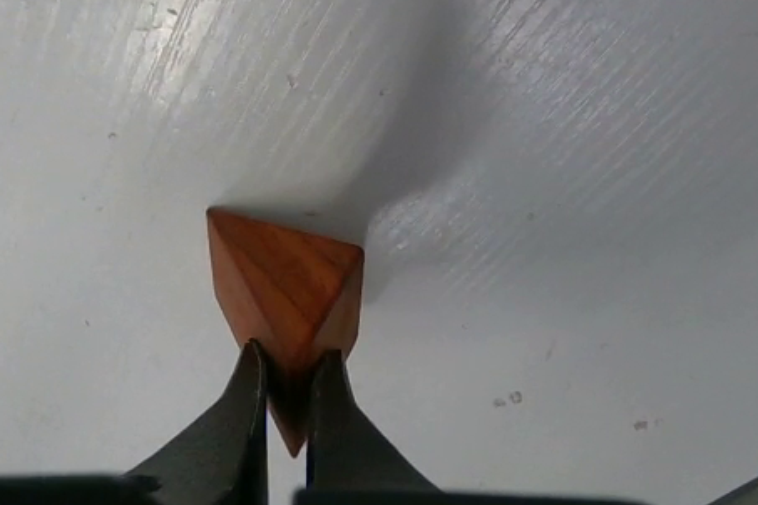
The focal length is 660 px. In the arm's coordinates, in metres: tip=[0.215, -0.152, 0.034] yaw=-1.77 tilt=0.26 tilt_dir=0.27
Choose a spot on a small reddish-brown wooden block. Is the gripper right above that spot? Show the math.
Small reddish-brown wooden block: pixel (286, 290)
Going straight down, the gripper lands at: (319, 276)
Offset right in the image ≈ -0.003 m
Offset up in the image ≈ 0.015 m (measured parallel to the ground, though from here the point appears below the landing spot)
Image right, in the arm's axes = (cos(yaw), sin(yaw)) = (cos(-1.77), sin(-1.77)) = (-0.198, -0.980)
Image up, in the arm's axes = (-sin(yaw), cos(yaw)) = (0.980, -0.198)
Move = offset right · image right + offset up · image up = -0.003 · (-0.198, -0.980) + 0.015 · (0.980, -0.198) = (0.015, 0.000) m
New position = tip + move = (0.215, -0.152) + (0.015, 0.000) = (0.230, -0.152) m
Length of the move = √(0.015² + 0.000²) = 0.015 m
Lined up (within 0.02 m)? 0.015 < 0.02, so yes
